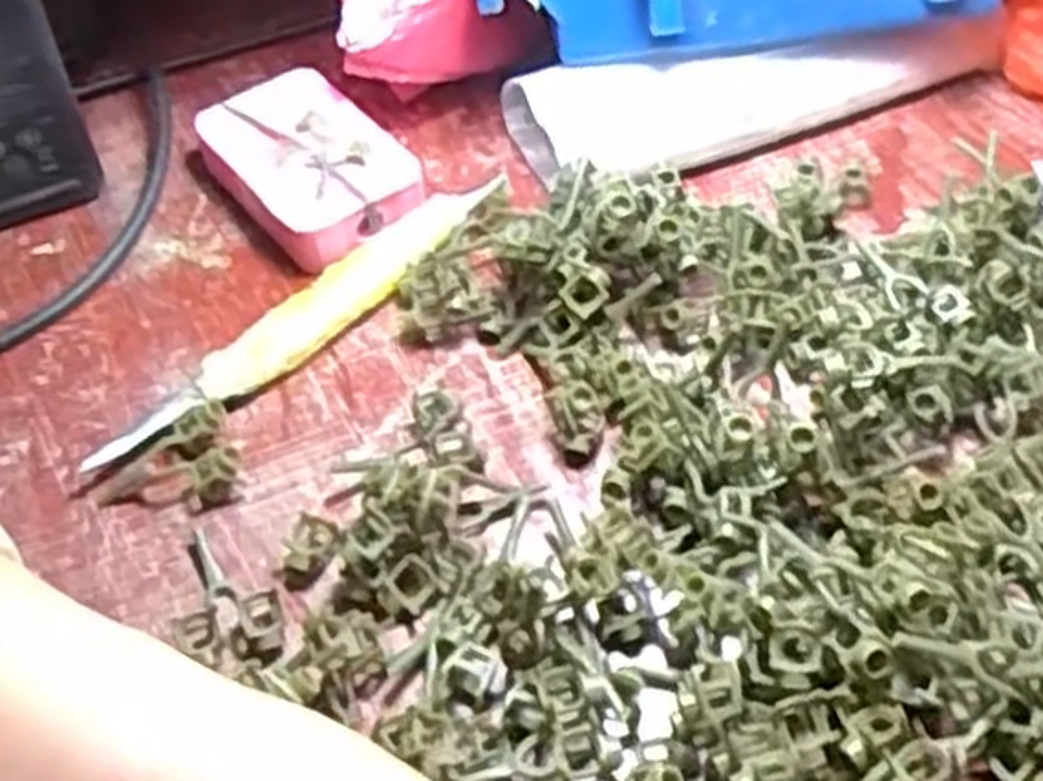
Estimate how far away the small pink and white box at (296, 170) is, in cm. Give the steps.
Edge pixels: (240, 92), (372, 235)
Actual size across the view ≈ 6.1 cm
Apparent size = √((372 - 240)² + (235 - 92)²) = 195 px
Focal length ≈ 1230 px
Depth = focal length × actual size / apparent size = 1230 × 6.1 / 195 = 38.5 cm
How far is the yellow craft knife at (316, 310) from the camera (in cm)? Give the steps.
Edge pixels: (84, 483), (505, 174)
Actual size across the view ≈ 15.0 cm
Apparent size = √((505 - 84)² + (483 - 174)²) = 522 px
Depth = focal length × actual size / apparent size = 1230 × 15.0 / 522 = 35.3 cm
